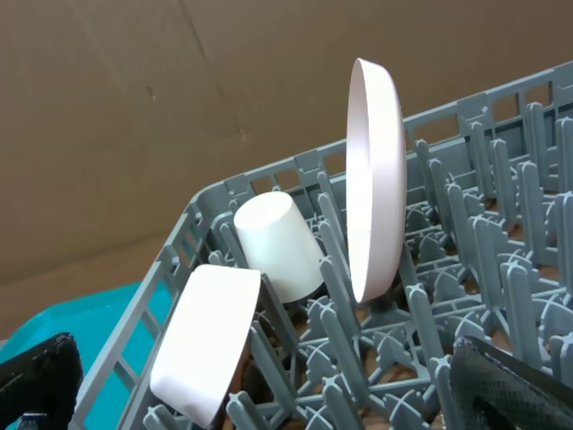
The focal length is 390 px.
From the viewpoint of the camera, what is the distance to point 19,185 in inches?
26.85

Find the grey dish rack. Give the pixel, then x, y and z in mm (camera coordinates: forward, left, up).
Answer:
(506, 203), at (368, -203, 11)

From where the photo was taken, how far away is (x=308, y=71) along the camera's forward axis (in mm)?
539

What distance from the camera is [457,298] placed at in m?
0.308

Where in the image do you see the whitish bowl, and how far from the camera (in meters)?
[205,341], 0.243 meters

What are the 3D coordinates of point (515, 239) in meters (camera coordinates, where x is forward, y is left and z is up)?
(0.356, -0.203, -0.022)

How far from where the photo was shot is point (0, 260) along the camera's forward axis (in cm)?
78.6

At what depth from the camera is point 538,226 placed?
312 mm

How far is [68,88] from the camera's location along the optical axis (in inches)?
22.83

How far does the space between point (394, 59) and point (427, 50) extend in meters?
0.043

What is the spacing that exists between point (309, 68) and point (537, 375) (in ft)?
1.700

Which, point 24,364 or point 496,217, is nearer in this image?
point 24,364

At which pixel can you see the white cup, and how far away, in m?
(279, 244), 0.329 m

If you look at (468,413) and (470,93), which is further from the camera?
(470,93)

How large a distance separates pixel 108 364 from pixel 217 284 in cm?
9.0

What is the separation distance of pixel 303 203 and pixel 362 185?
0.456 feet

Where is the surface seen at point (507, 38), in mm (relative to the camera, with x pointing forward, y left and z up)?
(501, -279, 223)

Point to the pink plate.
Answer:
[375,179]

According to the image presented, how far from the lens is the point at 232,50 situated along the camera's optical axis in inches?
20.97

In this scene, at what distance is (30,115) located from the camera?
23.94 inches

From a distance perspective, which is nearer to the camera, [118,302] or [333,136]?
[118,302]
